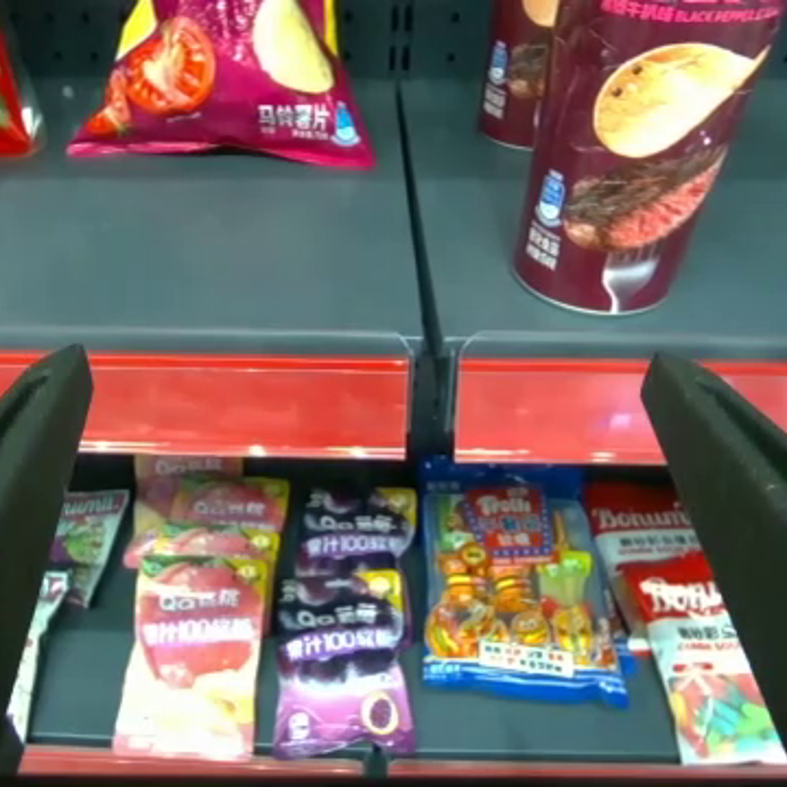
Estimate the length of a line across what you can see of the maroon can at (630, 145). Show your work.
Actual size ≈ 6.3 cm
Edge pixels: (541, 129), (722, 163)
Apparent size = √((722 − 541)² + (163 − 129)²) = 184 px
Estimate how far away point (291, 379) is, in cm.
23.5
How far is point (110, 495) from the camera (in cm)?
68.7
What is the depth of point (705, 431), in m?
0.104
